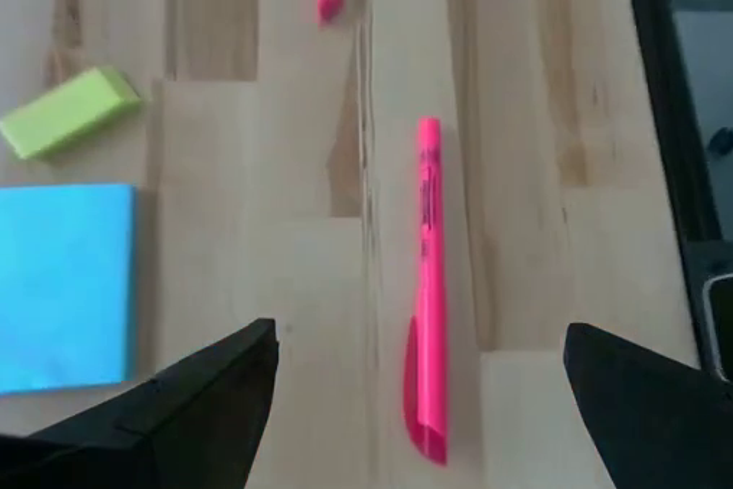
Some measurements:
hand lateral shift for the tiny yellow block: left 13.1cm
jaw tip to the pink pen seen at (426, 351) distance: 6.8cm
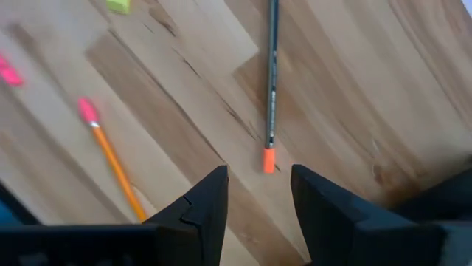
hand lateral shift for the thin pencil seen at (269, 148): right 1.5cm
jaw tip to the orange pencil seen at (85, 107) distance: 21.0cm
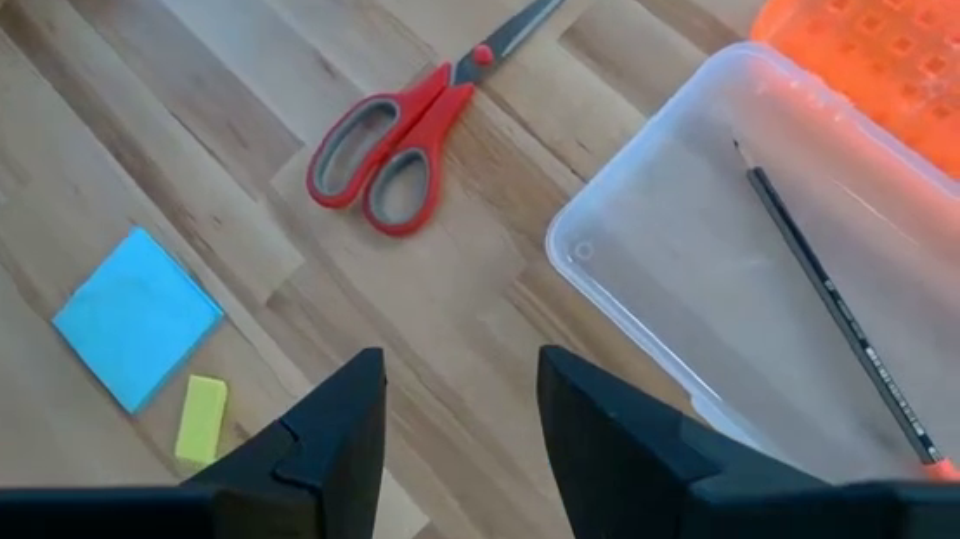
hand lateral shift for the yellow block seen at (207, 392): left 12.6cm
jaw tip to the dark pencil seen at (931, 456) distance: 26.1cm
